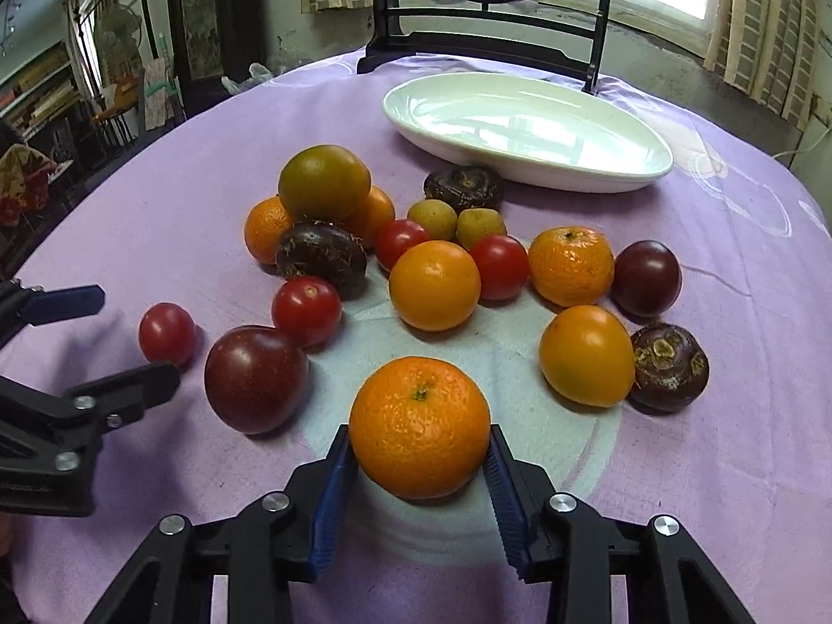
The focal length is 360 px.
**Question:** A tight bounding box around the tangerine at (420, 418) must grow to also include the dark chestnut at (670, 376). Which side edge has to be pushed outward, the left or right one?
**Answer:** Right

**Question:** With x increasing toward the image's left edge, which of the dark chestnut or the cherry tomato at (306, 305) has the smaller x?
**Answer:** The dark chestnut

